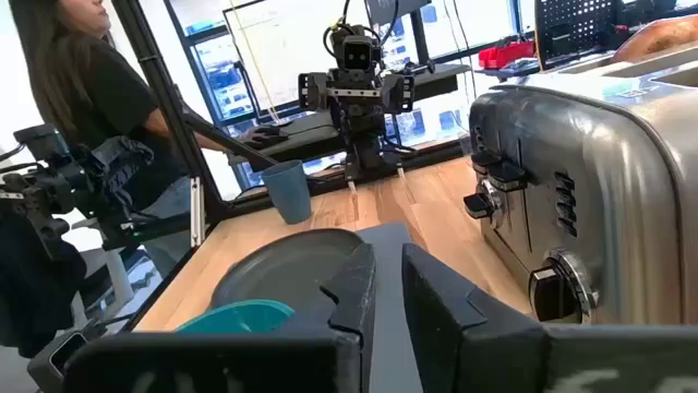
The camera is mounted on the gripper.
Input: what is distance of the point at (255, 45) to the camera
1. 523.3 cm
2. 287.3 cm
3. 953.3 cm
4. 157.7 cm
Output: 2
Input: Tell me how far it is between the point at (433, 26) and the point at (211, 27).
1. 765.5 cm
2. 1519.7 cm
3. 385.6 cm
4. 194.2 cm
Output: 4
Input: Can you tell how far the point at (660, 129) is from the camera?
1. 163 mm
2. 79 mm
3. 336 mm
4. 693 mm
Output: 1
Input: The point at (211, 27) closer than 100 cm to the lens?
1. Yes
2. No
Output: 2
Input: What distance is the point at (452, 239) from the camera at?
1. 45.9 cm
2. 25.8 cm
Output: 1
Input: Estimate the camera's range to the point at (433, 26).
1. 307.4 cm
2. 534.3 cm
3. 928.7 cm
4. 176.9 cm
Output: 1
